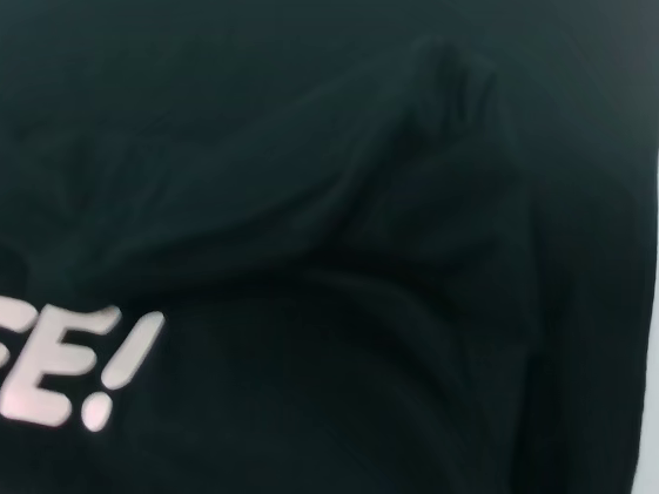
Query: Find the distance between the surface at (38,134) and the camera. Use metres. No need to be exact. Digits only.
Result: 0.40
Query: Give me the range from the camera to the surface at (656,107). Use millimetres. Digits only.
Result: 311
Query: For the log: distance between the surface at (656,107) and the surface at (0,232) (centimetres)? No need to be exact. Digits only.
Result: 31
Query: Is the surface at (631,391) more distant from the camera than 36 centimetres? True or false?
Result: False.
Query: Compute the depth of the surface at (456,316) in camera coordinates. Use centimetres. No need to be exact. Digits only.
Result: 27
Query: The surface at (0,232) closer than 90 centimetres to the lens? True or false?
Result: True.
